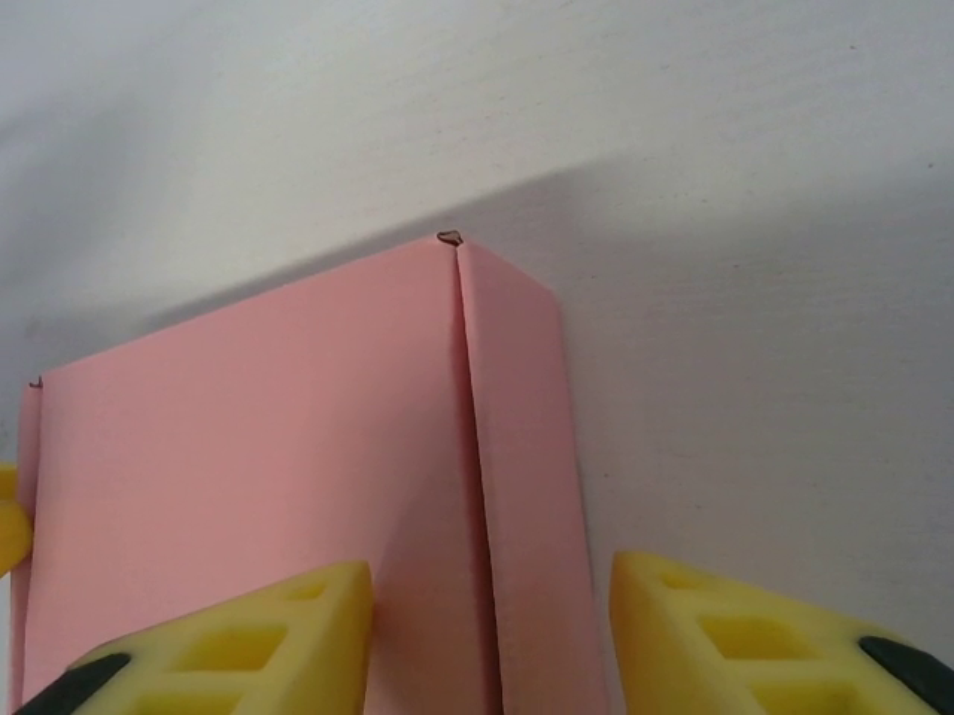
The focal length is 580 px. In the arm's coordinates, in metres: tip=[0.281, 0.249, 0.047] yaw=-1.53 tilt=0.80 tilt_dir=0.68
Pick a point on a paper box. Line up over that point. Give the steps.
Paper box: at (368, 410)
Going straight down, the gripper lands at: (486, 578)
Gap right in the picture ≈ -0.017 m
Gap up in the picture ≈ 0.027 m
Picture right, in the arm's axes = (cos(yaw), sin(yaw)) = (cos(-1.53), sin(-1.53)) = (0.041, -0.999)
Picture up, in the arm's axes = (-sin(yaw), cos(yaw)) = (0.999, 0.041)
Move = gap right * picture right + gap up * picture up = -0.017 * (0.041, -0.999) + 0.027 * (0.999, 0.041) = (0.026, 0.018) m
Target = tip + move = (0.281, 0.249) + (0.026, 0.018) = (0.307, 0.267) m
Distance to move = sqrt(0.026^2 + 0.018^2) = 0.032 m
Lined up to begin with (within 0.02 m)? 0.032 >= 0.02, so no
